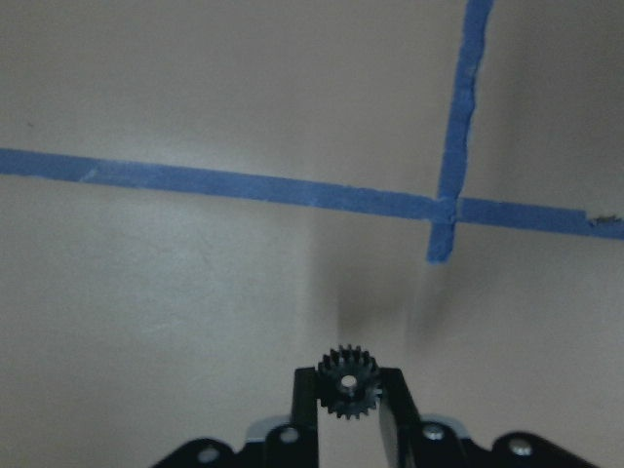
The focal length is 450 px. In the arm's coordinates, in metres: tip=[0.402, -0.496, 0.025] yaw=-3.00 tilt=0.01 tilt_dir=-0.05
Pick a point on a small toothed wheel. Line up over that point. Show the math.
Small toothed wheel: at (349, 382)
Where the gripper would land: (347, 397)
Gap right in the image ~ 0.001 m
Gap up in the image ~ 0.011 m
Image right, in the arm's axes = (cos(yaw), sin(yaw)) = (cos(-3.00), sin(-3.00)) = (-0.990, -0.141)
Image up, in the arm's axes = (-sin(yaw), cos(yaw)) = (0.141, -0.990)
Move = gap right * image right + gap up * image up = 0.001 * (-0.990, -0.141) + 0.011 * (0.141, -0.990) = (0.001, -0.011) m
New position = tip + move = (0.402, -0.496) + (0.001, -0.011) = (0.403, -0.507) m
Length of the move = sqrt(0.001**2 + (-0.011)**2) = 0.011 m
Already lined up (within 0.02 m)? 0.011 < 0.02, so yes
